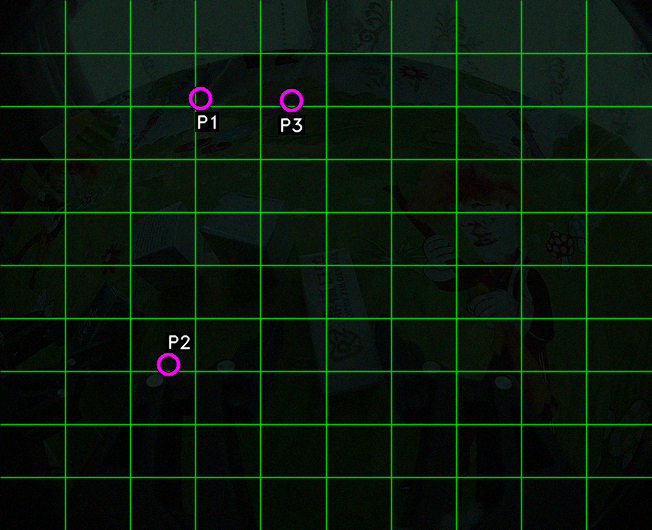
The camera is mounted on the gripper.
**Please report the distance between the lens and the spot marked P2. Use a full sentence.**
The distance from the camera to the spot marked P2 is 12.4 centimeters.

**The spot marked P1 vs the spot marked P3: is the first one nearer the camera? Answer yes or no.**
No.

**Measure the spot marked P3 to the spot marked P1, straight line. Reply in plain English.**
Straight-line distance, the spot marked P3 to the spot marked P1: 19.9 centimeters.

